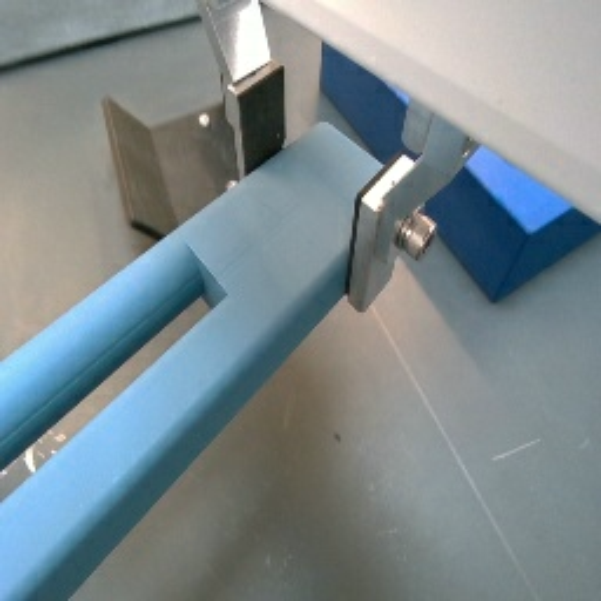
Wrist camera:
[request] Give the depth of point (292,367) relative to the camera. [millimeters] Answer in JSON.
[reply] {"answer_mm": 220}
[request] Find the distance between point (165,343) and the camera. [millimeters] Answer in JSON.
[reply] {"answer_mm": 229}
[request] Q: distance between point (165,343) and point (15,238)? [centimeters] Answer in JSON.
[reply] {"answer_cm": 14.7}
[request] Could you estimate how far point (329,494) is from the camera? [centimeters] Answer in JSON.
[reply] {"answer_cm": 18.7}
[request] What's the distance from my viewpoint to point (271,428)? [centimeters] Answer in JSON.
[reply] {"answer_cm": 20.3}
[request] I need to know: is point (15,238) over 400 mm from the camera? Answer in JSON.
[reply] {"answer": false}
